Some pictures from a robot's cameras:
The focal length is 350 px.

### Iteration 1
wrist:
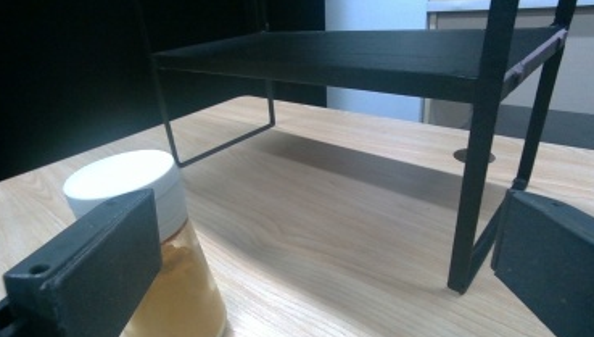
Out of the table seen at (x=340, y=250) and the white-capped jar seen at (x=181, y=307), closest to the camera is the white-capped jar.
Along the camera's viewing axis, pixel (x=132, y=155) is 24.5 cm out.
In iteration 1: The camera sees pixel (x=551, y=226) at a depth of 7.6 cm.
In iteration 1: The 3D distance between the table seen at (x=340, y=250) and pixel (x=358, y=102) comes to 162.5 cm.

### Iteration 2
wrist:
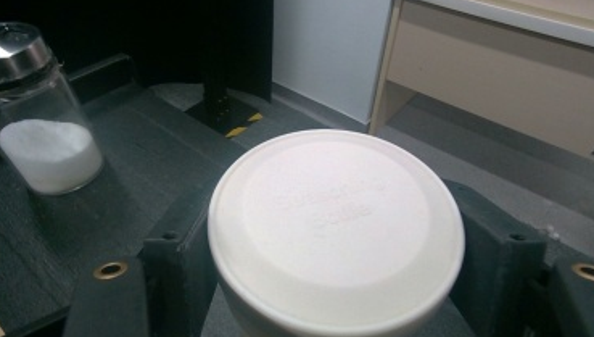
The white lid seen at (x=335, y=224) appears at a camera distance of 8.1 cm.
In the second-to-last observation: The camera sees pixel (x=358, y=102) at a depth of 192.3 cm.
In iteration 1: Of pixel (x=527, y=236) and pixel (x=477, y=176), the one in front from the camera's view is pixel (x=527, y=236).
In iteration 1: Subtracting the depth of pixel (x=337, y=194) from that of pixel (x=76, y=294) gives -43.7 cm.
